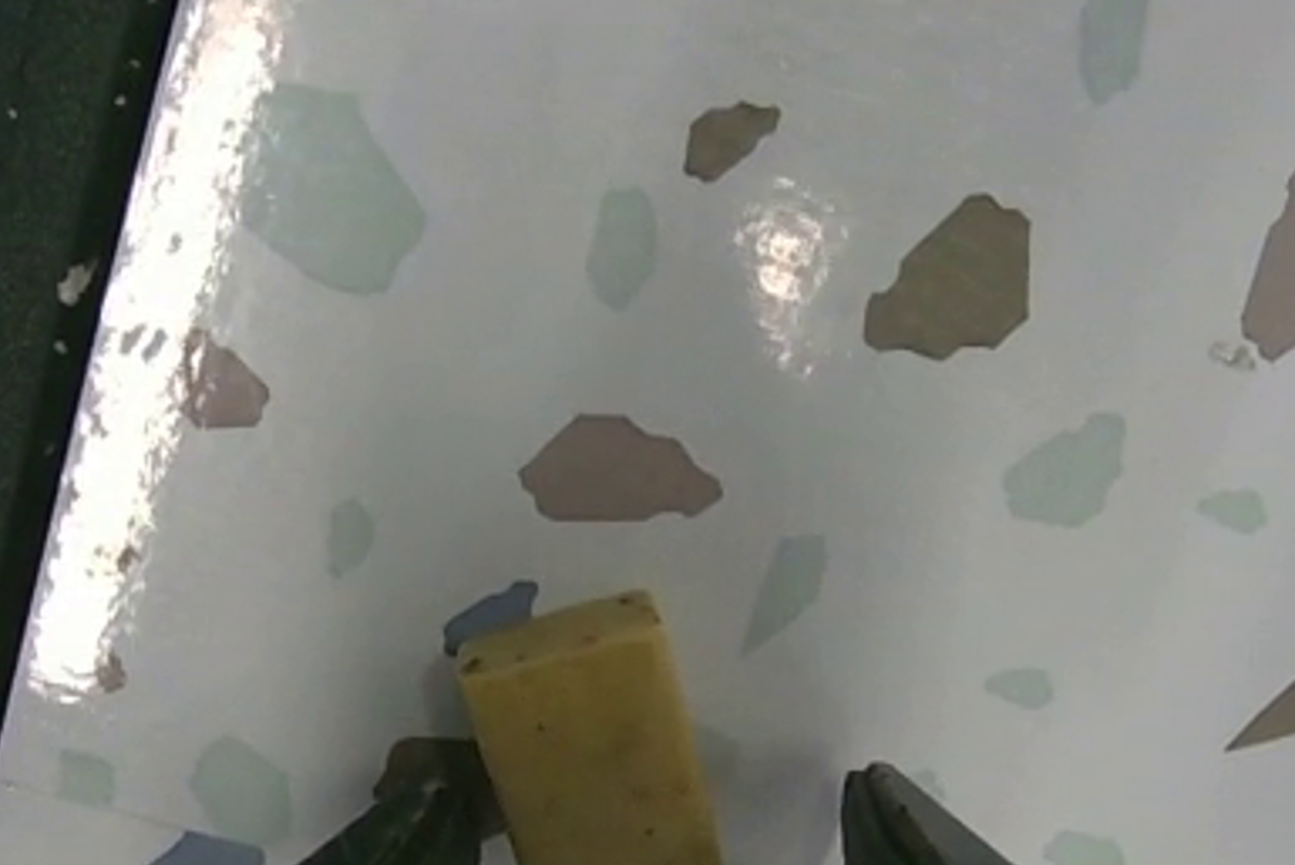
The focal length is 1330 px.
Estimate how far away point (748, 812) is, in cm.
15.8
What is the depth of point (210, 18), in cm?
12.1
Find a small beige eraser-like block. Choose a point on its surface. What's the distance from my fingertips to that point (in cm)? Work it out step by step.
Where the fingertips would meet: at (653, 796), depth: about 14.9 cm
Small beige eraser-like block: at (593, 752), depth: about 13.7 cm
Ahead = object depth - fingertip depth = 13.7 - 14.9 = -1.2 cm
Right of the fingertips: about -0.6 cm
Down from the fingertips: about -0.6 cm
Distance = sqrt(ahead^2 + right^2 + down^2) = sqrt((-1.2)^2 + (-0.6)^2 + (-0.6)^2) = 1.5 cm
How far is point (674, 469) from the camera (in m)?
0.142
